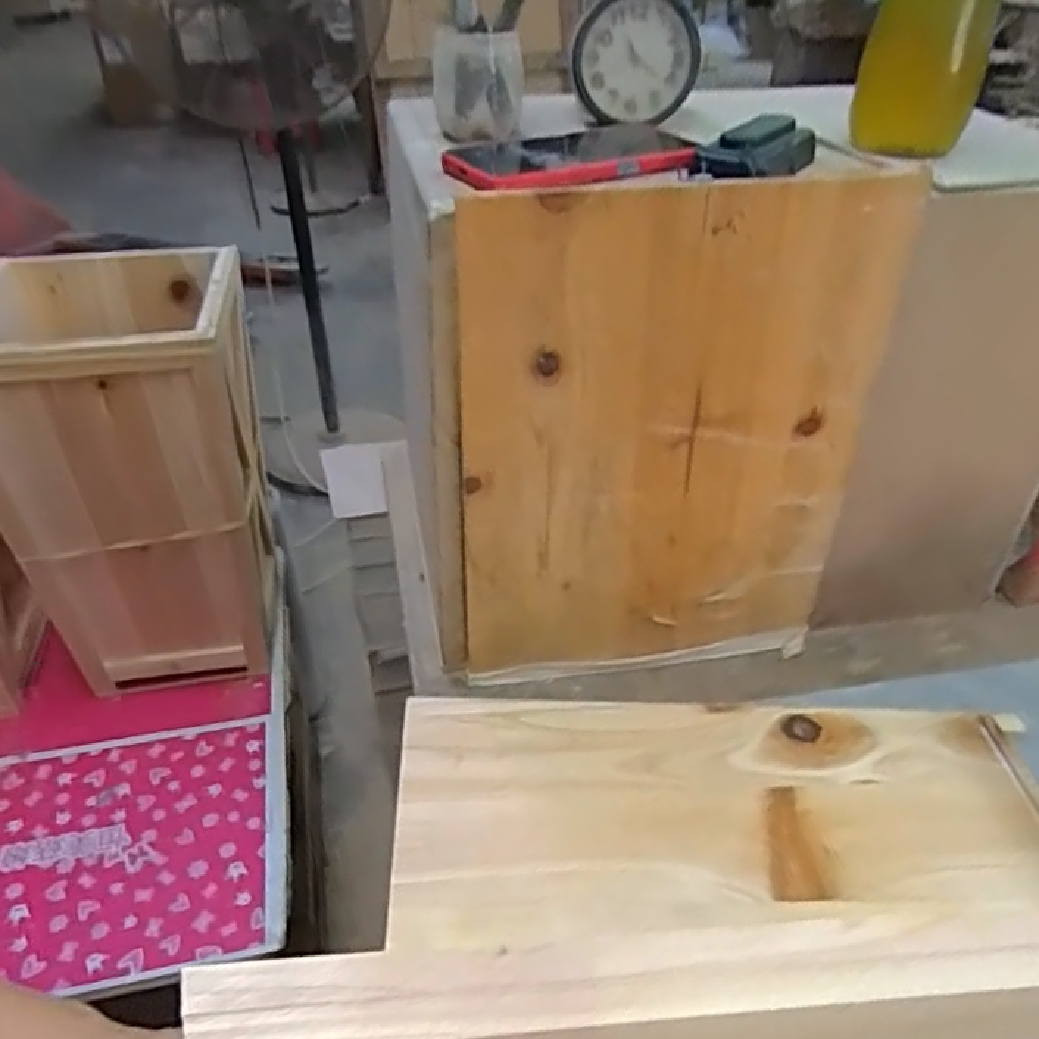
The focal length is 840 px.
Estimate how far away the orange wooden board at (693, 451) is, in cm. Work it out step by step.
Edges: (683, 182), (683, 651)
Actual span ≈ 32.3 cm
Apparent span = 651 − 182 = 469 px
Depth = focal length × actual span ÷ apparent span = 840 × 32.3 ÷ 469 = 57.9 cm
